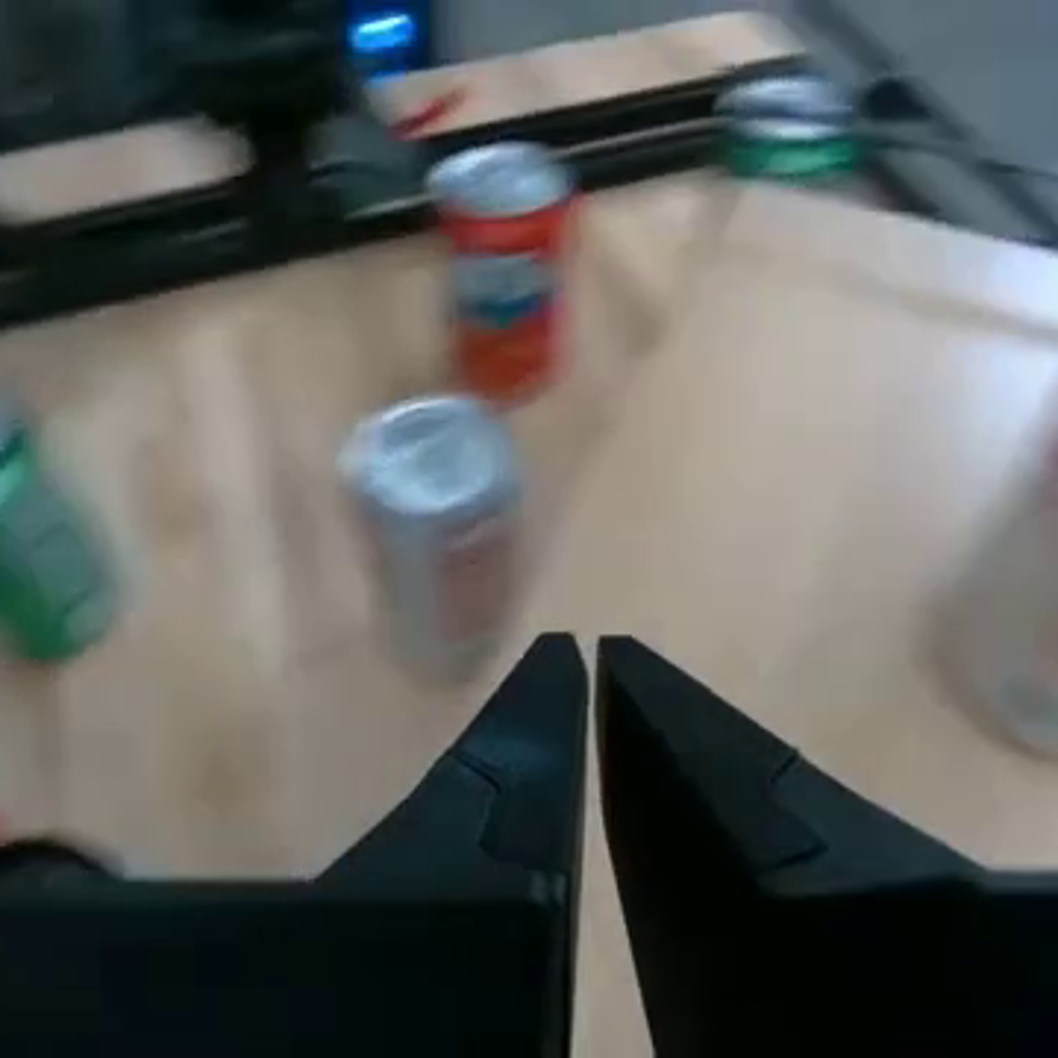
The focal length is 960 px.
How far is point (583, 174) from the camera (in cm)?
62.5
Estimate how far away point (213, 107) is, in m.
0.515
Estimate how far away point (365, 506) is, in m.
0.340
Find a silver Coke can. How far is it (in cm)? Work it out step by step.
Location: (427, 456)
Edges: (373, 557), (514, 514)
Apparent size = sqrt((514 - 373)^2 + (557 - 514)^2) = 147 px
Actual size ≈ 5.3 cm
Depth = focal length * actual size / apparent size = 960 * 5.3 / 147 = 34.6 cm
